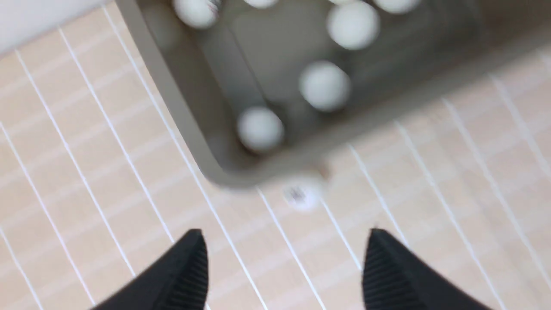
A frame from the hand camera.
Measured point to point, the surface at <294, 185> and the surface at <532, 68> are 24.3 cm apart.
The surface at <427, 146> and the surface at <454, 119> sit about 3.4 cm from each other.
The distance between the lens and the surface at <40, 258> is 37.8 cm.
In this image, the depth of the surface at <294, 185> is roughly 33.4 cm.
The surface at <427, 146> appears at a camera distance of 36.0 cm.
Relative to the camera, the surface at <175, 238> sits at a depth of 37.2 cm.
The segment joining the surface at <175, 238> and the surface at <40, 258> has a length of 13.4 cm.
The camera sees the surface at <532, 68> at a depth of 35.6 cm.
